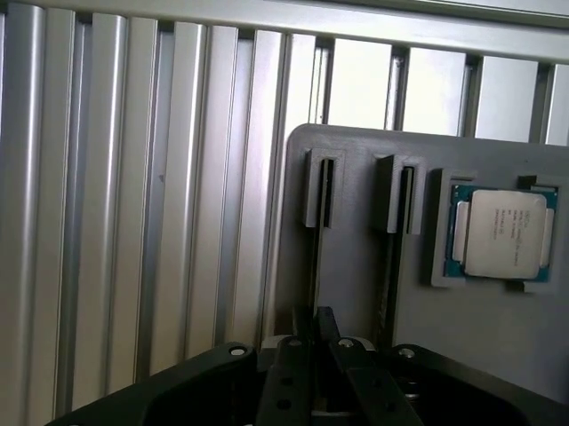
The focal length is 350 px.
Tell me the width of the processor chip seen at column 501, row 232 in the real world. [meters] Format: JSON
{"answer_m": 0.051}
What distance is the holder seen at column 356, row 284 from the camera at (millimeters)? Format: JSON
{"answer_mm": 177}
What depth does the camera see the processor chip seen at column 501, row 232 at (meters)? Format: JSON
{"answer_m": 0.164}
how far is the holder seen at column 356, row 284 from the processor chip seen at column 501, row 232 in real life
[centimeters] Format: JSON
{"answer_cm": 7.3}
